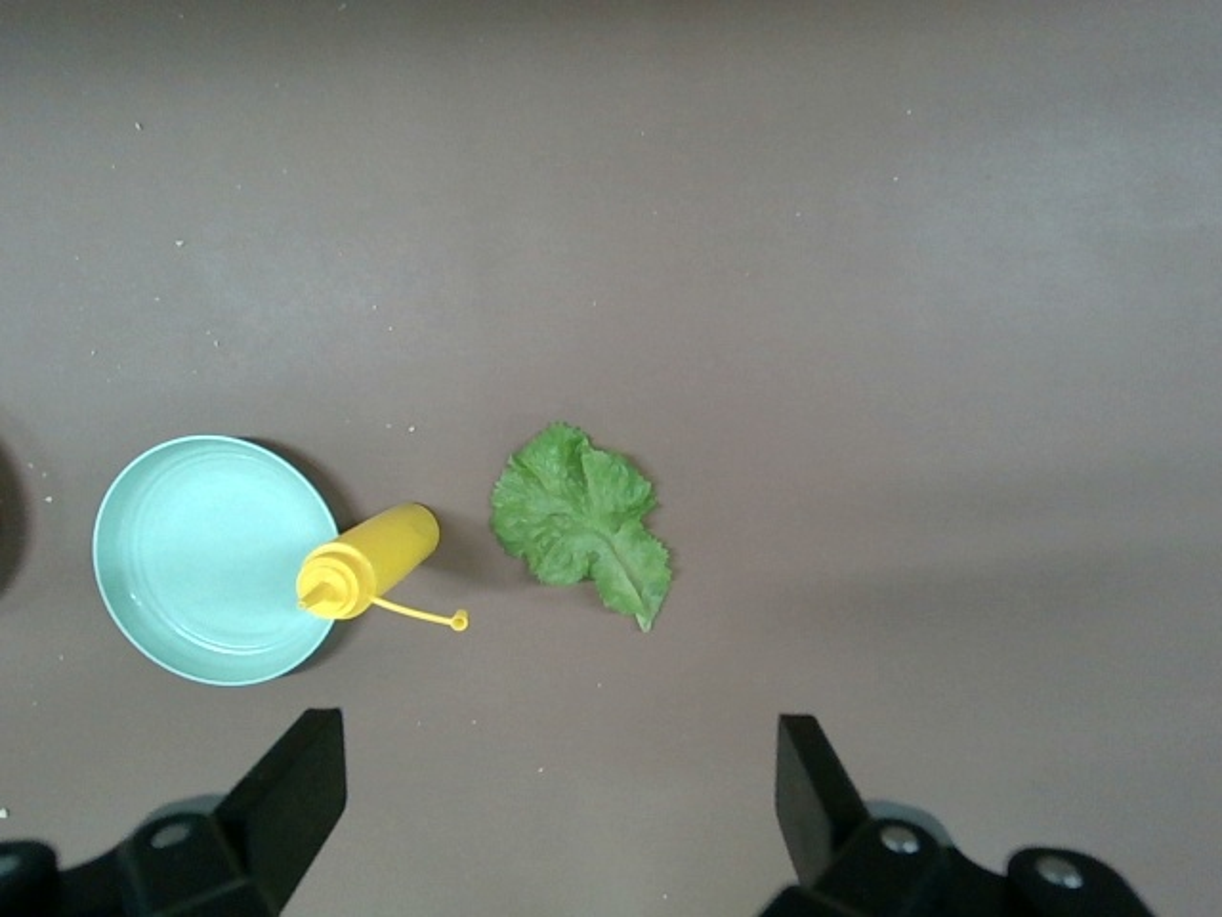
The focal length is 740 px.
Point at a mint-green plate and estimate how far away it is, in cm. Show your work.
Pixel: (210, 524)
Opposite edges: (208, 682), (219, 436)
Apparent span = sqrt((219 - 208)^2 + (682 - 436)^2) = 246 px
Actual span ≈ 19.7 cm
Distance = focal length * actual span / apparent span = 740 * 19.7 / 246 = 59.3 cm
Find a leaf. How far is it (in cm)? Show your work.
Pixel: (569, 501)
Opposite edges: (500, 475), (668, 559)
Apparent span = sqrt((668 - 500)^2 + (559 - 475)^2) = 188 px
Actual span ≈ 14.2 cm
Distance = focal length * actual span / apparent span = 740 * 14.2 / 188 = 55.9 cm
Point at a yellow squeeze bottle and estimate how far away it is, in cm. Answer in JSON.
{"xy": [346, 574], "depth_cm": 42.8}
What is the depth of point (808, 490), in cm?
55.6
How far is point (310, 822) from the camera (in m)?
0.13
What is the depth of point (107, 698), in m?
0.61
